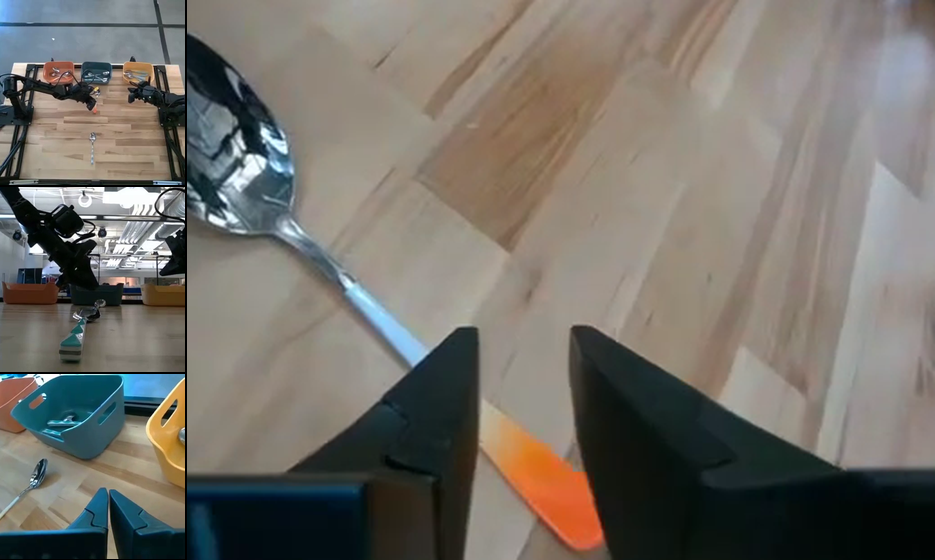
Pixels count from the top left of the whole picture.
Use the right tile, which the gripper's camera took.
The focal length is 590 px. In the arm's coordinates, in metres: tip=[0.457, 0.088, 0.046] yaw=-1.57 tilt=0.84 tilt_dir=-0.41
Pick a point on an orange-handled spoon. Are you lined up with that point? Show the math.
Orange-handled spoon: pixel (255, 177)
Spot straight below the gripper: (433, 399)
Error right in the picture ≈ -0.052 m
Error up in the picture ≈ 0.047 m
Picture right, in the arm's axes = (cos(yaw), sin(yaw)) = (cos(-1.57), sin(-1.57)) = (0.001, -1.000)
Picture up, in the arm's axes = (-sin(yaw), cos(yaw)) = (1.000, 0.001)
Move = error right * picture right + error up * picture up = -0.052 * (0.001, -1.000) + 0.047 * (1.000, 0.001) = (0.047, 0.052) m
New position = tip + move = (0.457, 0.088) + (0.047, 0.052) = (0.504, 0.140) m
Distance to move = sqrt(0.047^2 + 0.052^2) = 0.070 m
Lined up (within 0.02 m)? 0.070 >= 0.02, so no
